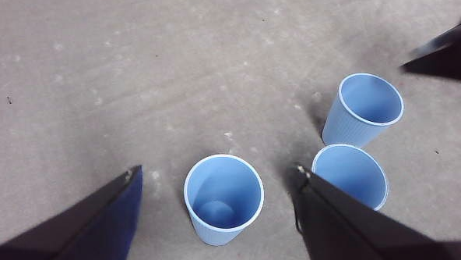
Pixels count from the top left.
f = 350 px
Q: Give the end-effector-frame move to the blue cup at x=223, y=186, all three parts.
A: Right 0.7 centimetres, down 17.8 centimetres, forward 26.3 centimetres.
